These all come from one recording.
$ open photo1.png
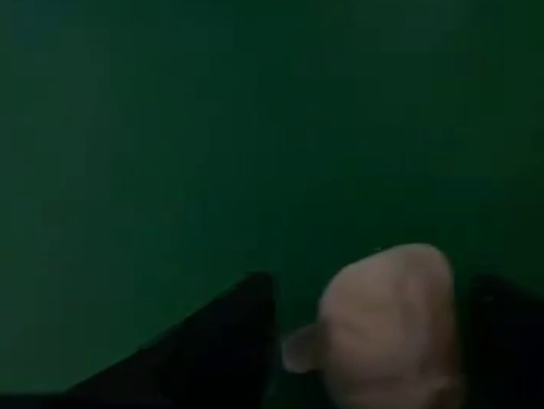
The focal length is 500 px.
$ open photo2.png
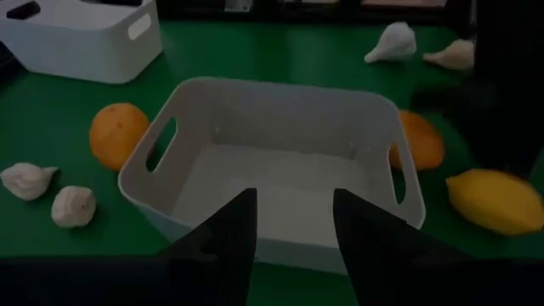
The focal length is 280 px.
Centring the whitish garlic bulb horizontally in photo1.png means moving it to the left.
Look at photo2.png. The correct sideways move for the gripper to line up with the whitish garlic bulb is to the left.
